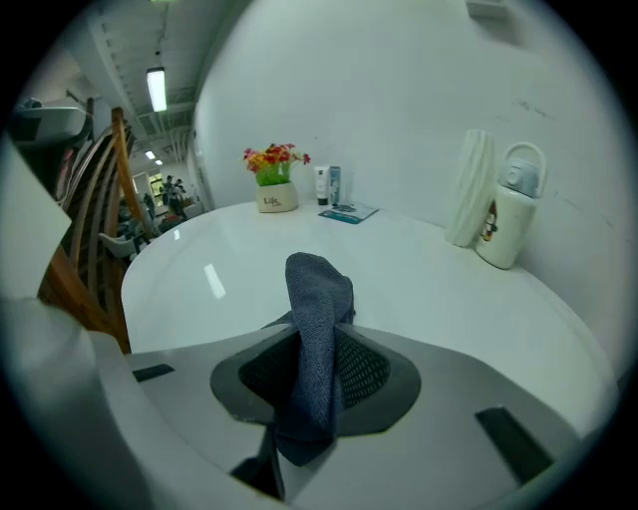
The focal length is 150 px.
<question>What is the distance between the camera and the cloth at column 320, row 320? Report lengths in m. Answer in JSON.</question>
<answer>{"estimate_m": 0.102}</answer>
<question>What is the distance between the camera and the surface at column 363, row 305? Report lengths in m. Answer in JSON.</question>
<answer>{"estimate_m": 0.150}</answer>
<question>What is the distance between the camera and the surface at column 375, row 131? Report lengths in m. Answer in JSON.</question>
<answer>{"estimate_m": 0.321}</answer>
